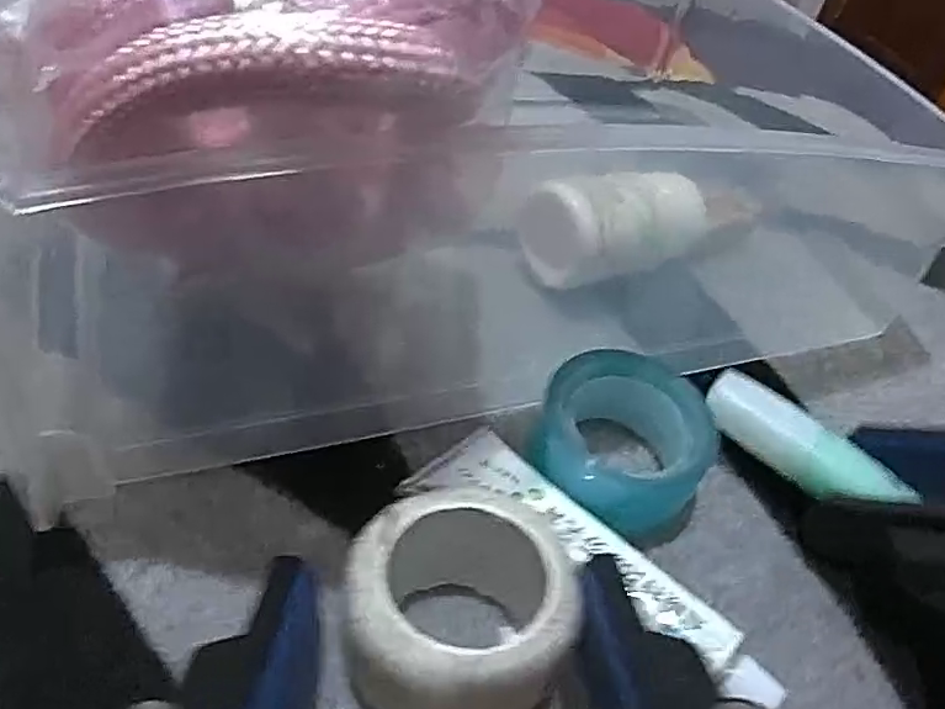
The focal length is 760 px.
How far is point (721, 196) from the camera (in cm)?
13.6
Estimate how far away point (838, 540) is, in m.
0.15
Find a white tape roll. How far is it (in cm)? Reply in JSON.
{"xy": [486, 544], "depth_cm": 12.7}
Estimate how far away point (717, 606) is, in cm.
14.3
